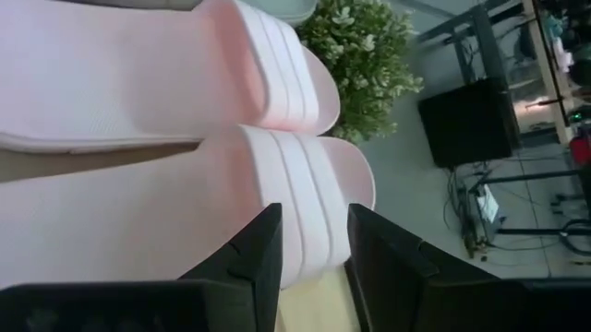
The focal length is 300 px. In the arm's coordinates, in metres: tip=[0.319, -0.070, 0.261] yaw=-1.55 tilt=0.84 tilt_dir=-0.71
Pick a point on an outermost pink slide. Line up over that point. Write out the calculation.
Outermost pink slide: at (185, 217)
Where the gripper would land: (195, 224)
Offset right in the image ≈ -0.006 m
Offset up in the image ≈ 0.005 m
Image right, in the arm's axes = (cos(yaw), sin(yaw)) = (cos(-1.55), sin(-1.55)) = (0.021, -1.000)
Image up, in the arm's axes = (-sin(yaw), cos(yaw)) = (1.000, 0.021)
Move = offset right × image right + offset up × image up = -0.006 × (0.021, -1.000) + 0.005 × (1.000, 0.021) = (0.005, 0.006) m
Goal = tip + move = (0.319, -0.070) + (0.005, 0.006) = (0.324, -0.064) m
Distance to move = √(0.005² + 0.006²) = 0.008 m
Lined up before moving (within 0.02 m)? 0.008 < 0.02, so yes
